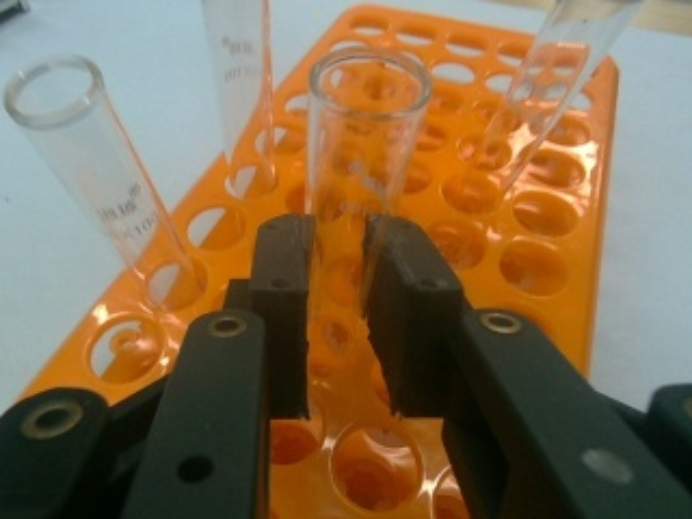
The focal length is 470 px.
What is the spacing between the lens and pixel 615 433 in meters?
0.056

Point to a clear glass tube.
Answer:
[362,141]

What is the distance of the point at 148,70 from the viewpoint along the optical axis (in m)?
0.274

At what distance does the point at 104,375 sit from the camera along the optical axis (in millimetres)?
109

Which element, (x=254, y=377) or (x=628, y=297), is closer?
(x=254, y=377)

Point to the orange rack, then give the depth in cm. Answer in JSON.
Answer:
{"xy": [537, 206], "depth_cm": 15.3}

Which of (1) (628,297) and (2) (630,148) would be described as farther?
(2) (630,148)

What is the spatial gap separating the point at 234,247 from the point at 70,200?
0.123 metres

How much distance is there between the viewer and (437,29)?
0.710 ft

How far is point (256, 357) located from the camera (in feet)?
0.218

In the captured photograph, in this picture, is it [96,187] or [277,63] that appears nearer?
[96,187]

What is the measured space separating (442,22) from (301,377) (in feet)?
0.645

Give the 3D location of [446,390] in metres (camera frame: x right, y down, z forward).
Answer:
(0.017, 0.023, 0.083)

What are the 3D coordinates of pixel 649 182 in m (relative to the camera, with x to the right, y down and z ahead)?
(0.141, -0.036, 0.232)

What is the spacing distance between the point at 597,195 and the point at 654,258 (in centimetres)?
7.2

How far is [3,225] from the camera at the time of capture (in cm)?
19.7

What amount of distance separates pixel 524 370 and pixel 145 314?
3.71 inches

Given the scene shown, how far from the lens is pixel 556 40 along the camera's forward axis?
4.11 inches

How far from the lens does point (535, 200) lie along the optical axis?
154mm
